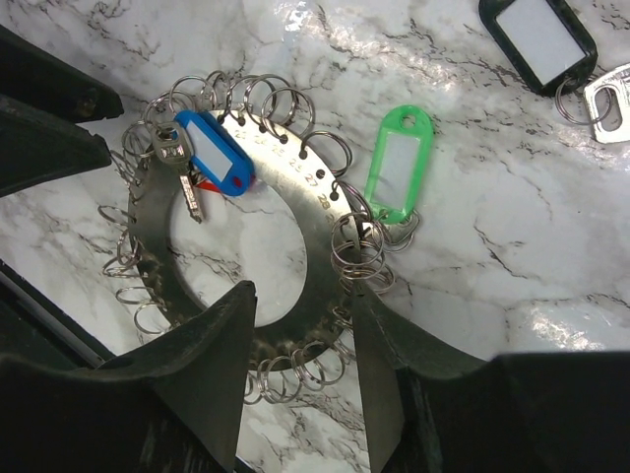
Input: Suppose the black tag seen at (541,34) was accidentally set down in the green key seen at (406,133)'s spot. To return it, should it go right or left in this view?
Output: right
Input: Viewed from the camera, which direction does the black tag seen at (541,34) move if it trades places with the green key seen at (406,133): right or left?
Output: left
Input: If your eyes travel up the frame, which of the black tag seen at (541,34) or the silver key seen at (171,143) is the final one they meet?
Output: the black tag
